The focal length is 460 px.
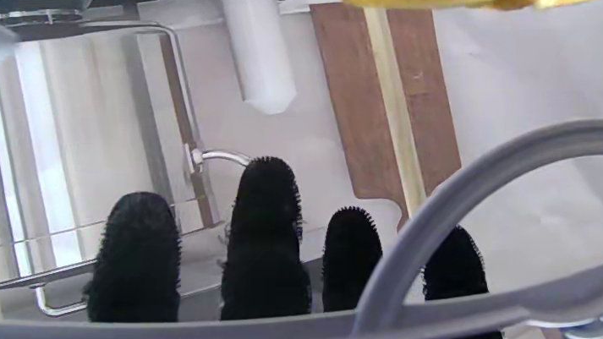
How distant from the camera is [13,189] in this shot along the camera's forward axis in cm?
49.6

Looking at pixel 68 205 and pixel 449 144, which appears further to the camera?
pixel 449 144

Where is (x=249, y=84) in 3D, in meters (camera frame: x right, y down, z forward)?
(-0.055, -0.095, 0.524)

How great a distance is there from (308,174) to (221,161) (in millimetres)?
96

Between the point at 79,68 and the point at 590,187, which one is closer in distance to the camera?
the point at 79,68

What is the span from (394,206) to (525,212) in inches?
7.84

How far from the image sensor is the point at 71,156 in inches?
19.85

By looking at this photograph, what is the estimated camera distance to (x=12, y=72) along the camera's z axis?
0.508 meters

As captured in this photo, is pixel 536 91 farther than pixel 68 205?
Yes

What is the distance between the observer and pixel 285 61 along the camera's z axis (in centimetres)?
53.3

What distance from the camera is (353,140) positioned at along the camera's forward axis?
545 millimetres

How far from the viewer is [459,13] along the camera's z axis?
1.931 ft

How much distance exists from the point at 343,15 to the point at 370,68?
71mm

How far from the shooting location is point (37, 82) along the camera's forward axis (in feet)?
1.672

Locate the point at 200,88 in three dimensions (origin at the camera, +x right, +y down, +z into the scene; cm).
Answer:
(-10.7, -8.8, 52.1)

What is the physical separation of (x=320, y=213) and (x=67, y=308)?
0.868ft

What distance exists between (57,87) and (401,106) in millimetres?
368

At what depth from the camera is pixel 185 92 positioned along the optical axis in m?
0.518

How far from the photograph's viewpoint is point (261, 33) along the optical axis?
1.743 feet

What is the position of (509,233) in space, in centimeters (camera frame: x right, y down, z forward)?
(28.1, 8.7, 59.2)

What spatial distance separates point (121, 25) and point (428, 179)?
38.7 cm
